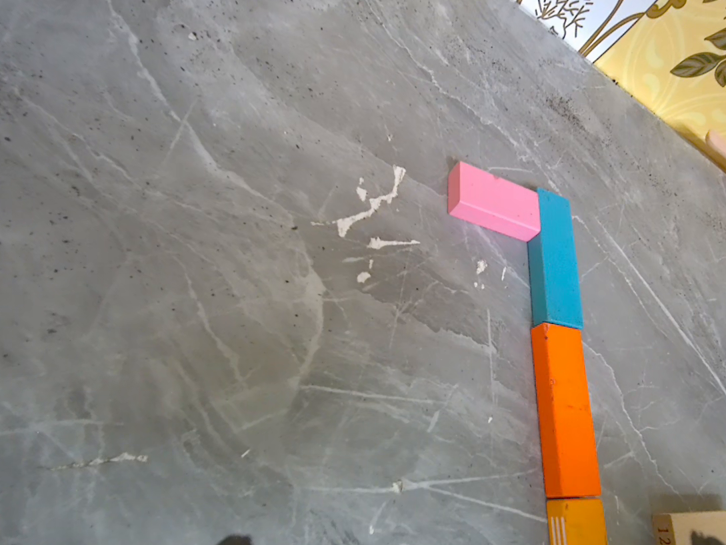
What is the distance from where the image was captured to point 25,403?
17.2 cm

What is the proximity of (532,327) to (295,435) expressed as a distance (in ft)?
0.484

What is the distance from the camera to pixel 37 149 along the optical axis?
20.6 centimetres

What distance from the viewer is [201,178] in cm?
22.3

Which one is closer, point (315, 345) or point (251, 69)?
point (315, 345)

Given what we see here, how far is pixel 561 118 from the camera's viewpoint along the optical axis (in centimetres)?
34.8

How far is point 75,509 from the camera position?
0.536 feet

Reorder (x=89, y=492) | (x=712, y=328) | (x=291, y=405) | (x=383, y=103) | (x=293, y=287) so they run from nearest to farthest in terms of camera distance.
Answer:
(x=89, y=492)
(x=291, y=405)
(x=293, y=287)
(x=383, y=103)
(x=712, y=328)

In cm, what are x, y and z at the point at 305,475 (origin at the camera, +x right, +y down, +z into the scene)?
(-2.2, 7.8, 18.6)

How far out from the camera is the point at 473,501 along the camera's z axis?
0.665 feet

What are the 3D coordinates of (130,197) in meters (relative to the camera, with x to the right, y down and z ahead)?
(-0.090, -0.027, 0.209)

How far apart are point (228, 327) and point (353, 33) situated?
191 mm

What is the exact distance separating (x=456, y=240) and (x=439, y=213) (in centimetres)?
1.8

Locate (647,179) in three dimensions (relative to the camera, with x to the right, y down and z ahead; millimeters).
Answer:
(257, -80, 366)

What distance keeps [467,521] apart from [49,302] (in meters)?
0.185

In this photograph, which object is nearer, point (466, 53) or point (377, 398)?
point (377, 398)

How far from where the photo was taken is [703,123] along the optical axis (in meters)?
0.442

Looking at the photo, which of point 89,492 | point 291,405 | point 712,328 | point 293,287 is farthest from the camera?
point 712,328

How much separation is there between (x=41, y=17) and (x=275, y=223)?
0.385 ft

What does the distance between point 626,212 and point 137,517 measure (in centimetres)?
35.8

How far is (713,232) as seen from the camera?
1.237ft

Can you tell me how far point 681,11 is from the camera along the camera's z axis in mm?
374

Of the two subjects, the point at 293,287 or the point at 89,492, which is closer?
the point at 89,492
